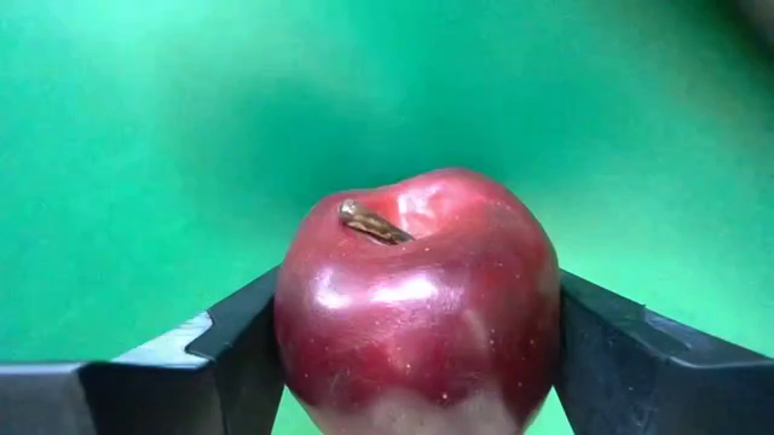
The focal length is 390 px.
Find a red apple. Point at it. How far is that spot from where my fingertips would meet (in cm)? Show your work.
Where the fingertips would meet: at (426, 285), depth ~ 10.9 cm
Red apple: at (417, 319), depth ~ 6.7 cm
Ahead = object depth - fingertip depth = 6.7 - 10.9 = -4.2 cm
Right of the fingertips ~ -0.5 cm
Down from the fingertips ~ -0.1 cm
Straight-line distance = sqrt(ahead**2 + right**2 + down**2) = sqrt((-4.2)**2 + (-0.5)**2 + (-0.1)**2) = 4.2 cm
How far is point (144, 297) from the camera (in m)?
0.14
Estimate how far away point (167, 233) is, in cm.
13.2
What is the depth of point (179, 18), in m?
0.10
